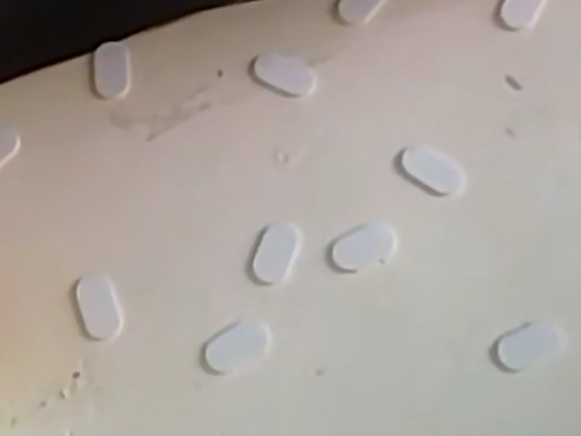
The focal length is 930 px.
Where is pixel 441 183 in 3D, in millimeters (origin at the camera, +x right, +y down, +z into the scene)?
(40, -9, 272)

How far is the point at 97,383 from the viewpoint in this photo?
235mm

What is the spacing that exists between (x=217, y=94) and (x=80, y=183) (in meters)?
0.047

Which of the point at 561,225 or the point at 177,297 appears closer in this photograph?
the point at 177,297

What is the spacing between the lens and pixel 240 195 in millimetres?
262

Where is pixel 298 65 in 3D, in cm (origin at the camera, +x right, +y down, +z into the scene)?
(0.1, -4.3, 27.9)

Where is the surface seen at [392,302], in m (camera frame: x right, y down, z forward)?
(0.026, 0.023, 0.258)

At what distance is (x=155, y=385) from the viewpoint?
23.7cm

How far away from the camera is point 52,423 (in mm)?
230

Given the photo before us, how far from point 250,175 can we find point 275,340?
4.7 cm

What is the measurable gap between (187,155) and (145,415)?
75 mm

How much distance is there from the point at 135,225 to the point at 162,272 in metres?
0.016

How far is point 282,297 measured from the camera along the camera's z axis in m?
0.252

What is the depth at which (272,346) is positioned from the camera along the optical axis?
0.247 meters

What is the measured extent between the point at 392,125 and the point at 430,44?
0.029m

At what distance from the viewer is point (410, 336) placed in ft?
0.836

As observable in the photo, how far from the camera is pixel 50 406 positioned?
0.231 m

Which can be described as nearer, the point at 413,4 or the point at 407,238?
the point at 407,238

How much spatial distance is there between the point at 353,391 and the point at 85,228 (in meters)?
0.084

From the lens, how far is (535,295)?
265mm
